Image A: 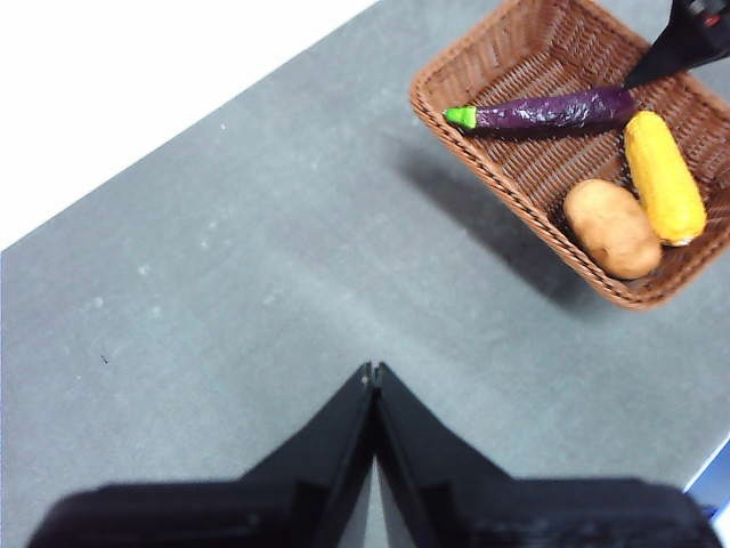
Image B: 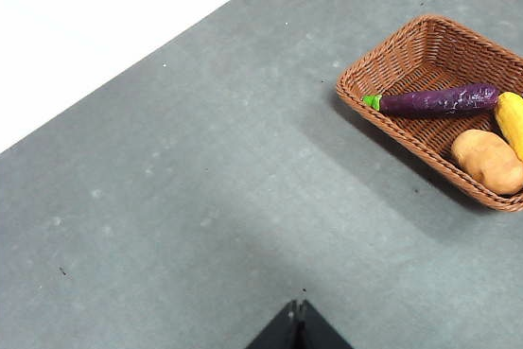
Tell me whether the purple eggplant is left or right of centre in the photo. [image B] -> Right
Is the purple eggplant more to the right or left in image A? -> Right
